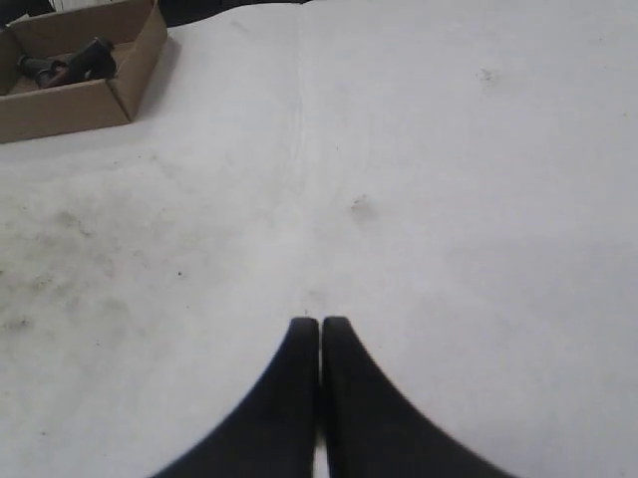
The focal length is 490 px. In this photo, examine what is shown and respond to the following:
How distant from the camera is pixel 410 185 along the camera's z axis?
0.306 metres

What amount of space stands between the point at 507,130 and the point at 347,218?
12.6 centimetres

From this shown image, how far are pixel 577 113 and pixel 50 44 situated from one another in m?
0.493

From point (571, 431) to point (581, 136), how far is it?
0.619 feet

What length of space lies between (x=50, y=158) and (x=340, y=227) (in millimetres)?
251

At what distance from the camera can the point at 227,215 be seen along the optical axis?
31.4 cm

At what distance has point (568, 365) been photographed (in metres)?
0.216

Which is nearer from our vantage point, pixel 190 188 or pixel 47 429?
pixel 47 429

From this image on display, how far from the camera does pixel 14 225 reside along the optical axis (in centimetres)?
34.0

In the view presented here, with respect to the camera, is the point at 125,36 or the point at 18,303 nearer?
the point at 18,303

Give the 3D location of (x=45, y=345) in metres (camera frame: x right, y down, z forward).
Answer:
(-0.150, 0.070, 0.269)

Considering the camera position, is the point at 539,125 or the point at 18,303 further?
the point at 539,125

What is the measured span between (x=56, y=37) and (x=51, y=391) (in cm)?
39.3

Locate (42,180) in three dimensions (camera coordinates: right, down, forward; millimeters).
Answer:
(-209, -27, 370)

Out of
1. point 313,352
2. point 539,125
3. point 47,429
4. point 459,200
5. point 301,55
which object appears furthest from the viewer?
point 301,55

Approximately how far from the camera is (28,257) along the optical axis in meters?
0.316

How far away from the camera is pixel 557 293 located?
240 millimetres

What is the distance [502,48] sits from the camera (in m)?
0.391

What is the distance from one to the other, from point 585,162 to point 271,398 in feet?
0.916

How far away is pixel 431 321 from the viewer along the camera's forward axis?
241 mm

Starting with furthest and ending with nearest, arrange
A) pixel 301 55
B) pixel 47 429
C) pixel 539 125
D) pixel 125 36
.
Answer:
1. pixel 125 36
2. pixel 301 55
3. pixel 539 125
4. pixel 47 429

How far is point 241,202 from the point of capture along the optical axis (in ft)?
1.050

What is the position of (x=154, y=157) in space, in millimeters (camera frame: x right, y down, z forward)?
(-125, -45, 369)
